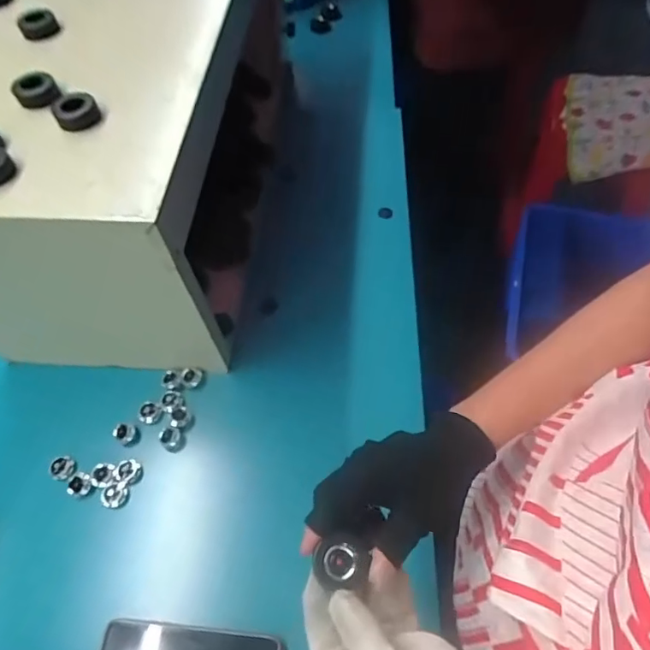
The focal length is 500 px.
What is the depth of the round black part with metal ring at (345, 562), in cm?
34.5
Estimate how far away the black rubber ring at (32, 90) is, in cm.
46.4
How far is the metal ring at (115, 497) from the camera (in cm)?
54.0
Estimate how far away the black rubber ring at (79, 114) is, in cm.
44.7
